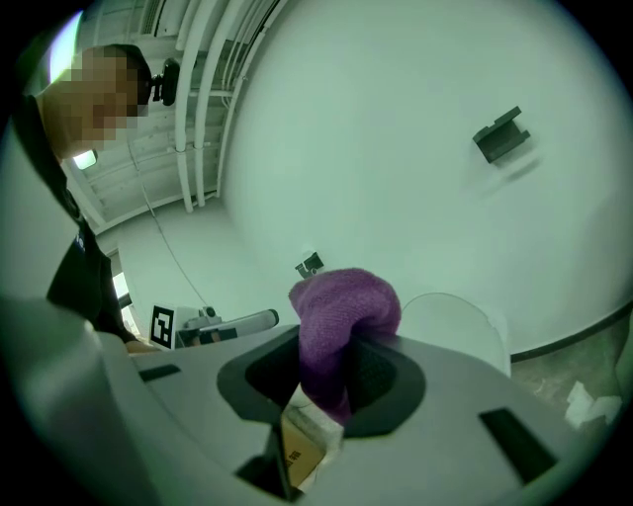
At what distance from the camera does the spot at pixel (x=258, y=307) appear (inches)? Tell me briefly.
About 66.0 inches.
What's the camera depth reading for the spot at pixel (x=320, y=289) (inches)? Tell me briefly.
Roughly 3.6 inches.
Less than 5.4 inches between the lens and the spot at pixel (x=274, y=358)?
Yes.
Tell me how far into the scene the spot at pixel (x=428, y=262) sits, measured from the camera. I need it in inches. Tell me briefly.
It's 21.5 inches away.
The spot at pixel (x=460, y=244): less than 10 inches from camera?
No.
How far back from the lens is the spot at pixel (x=211, y=372) (inches)? Tell me briefly.
1.6 inches or so.
